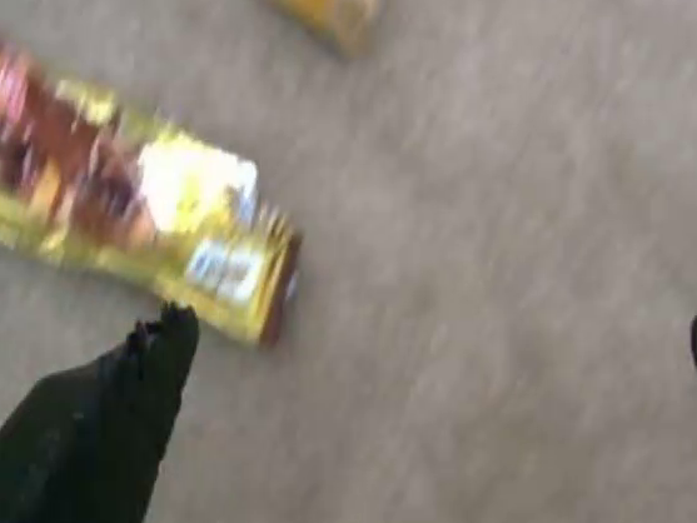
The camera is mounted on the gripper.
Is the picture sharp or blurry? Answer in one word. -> Blurry
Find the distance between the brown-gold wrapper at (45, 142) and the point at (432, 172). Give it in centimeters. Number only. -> 18.3
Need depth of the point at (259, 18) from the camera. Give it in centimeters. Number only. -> 34.2
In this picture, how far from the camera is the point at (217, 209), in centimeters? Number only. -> 28.3
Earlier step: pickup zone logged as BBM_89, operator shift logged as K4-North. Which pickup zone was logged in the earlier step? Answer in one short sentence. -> The pickup zone was logged as BBM_89.
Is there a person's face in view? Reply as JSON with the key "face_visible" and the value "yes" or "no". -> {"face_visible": "no"}
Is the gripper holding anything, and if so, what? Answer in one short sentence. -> The gripper isn't holding anything.
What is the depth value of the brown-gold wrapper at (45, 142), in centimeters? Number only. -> 28.4
